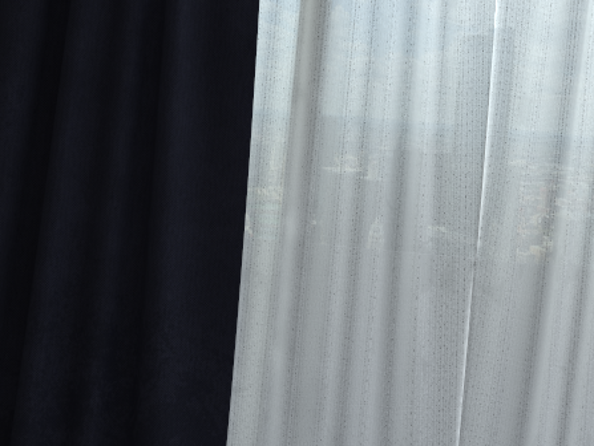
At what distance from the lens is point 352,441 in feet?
10.1

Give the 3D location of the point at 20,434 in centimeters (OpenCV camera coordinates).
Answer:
(-71, 55, 302)

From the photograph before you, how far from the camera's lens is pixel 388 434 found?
3.01 m

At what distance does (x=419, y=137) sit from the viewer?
10.1ft

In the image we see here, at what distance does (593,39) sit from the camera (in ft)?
10.0

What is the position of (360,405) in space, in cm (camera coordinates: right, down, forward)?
(17, 48, 308)

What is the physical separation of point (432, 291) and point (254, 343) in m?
0.49

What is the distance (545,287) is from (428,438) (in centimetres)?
49

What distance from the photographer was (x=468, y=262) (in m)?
3.04

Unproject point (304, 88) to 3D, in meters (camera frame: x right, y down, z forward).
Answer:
(0.02, -0.35, 3.08)

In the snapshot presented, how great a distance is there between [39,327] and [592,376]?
143 centimetres

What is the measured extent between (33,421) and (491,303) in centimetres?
122

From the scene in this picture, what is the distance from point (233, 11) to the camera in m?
3.04

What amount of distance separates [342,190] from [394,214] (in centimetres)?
17

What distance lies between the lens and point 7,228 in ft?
10.1

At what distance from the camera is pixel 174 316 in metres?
3.03

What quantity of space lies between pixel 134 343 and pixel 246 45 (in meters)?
0.84

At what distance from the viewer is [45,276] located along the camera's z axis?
9.91 ft
